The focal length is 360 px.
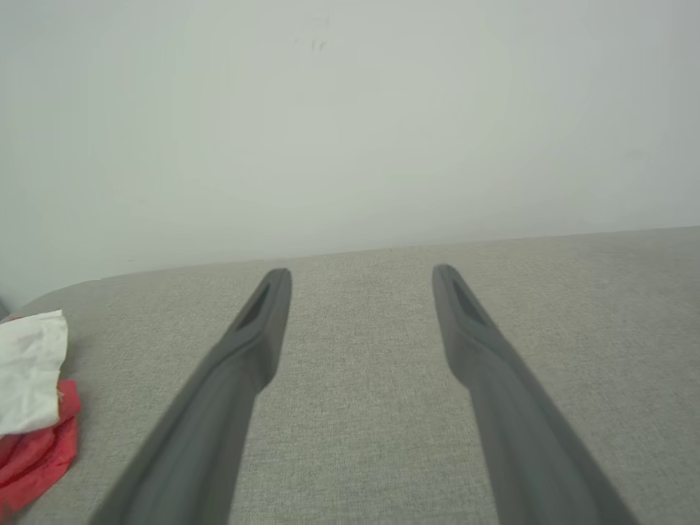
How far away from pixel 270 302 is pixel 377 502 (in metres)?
0.161

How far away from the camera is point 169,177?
588 mm

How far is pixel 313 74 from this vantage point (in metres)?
0.522

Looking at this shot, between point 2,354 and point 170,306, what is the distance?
135 millimetres

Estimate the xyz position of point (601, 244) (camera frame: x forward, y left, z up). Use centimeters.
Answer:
(42.3, -31.8, 2.2)

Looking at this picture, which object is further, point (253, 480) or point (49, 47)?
point (49, 47)

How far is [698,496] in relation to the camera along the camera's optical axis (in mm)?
172

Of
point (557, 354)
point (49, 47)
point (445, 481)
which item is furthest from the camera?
point (49, 47)

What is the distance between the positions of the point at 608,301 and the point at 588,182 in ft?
1.297

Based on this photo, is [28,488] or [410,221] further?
[410,221]

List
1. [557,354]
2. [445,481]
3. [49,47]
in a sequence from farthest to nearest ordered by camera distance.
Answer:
[49,47]
[557,354]
[445,481]

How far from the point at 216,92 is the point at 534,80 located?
49.0 cm

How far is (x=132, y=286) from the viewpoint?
1.469 feet

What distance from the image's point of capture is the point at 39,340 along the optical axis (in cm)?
30.0

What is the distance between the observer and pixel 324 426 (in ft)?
0.775

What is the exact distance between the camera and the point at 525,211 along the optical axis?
0.631m

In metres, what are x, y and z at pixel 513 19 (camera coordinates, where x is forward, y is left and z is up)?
(0.490, -0.241, 0.361)

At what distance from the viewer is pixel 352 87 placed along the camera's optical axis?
530 mm

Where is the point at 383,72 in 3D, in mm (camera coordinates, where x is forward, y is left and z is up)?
(521, -49, 285)

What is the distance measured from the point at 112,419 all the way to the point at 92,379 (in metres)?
0.057

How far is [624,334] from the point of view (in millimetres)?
277

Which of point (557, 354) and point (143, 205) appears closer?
point (557, 354)

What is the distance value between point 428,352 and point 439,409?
0.174ft
